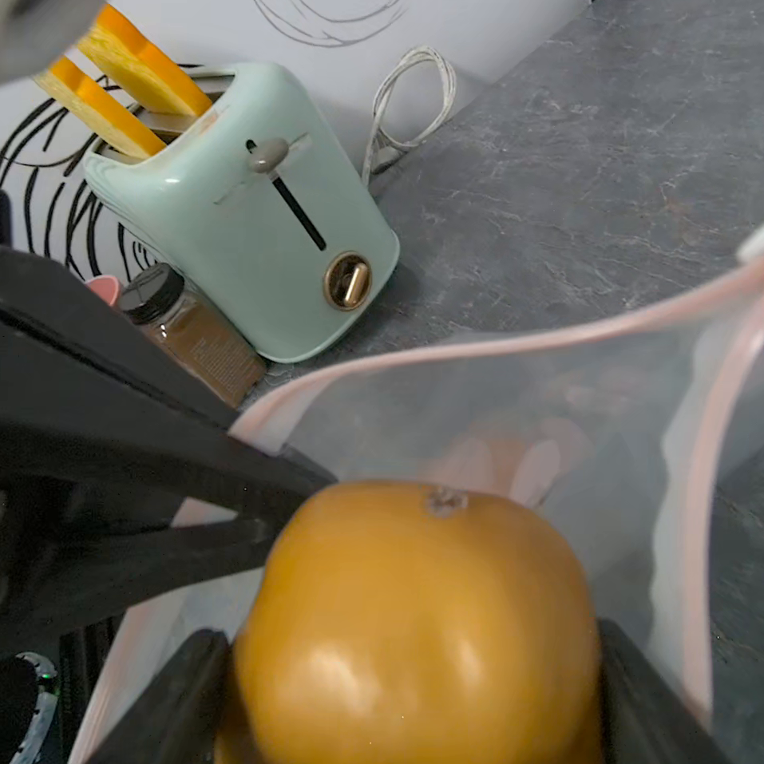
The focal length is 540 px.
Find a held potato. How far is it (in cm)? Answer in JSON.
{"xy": [414, 598], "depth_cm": 6.9}
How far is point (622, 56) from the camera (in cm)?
47.8
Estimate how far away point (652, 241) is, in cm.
34.1
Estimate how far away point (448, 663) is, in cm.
6.5
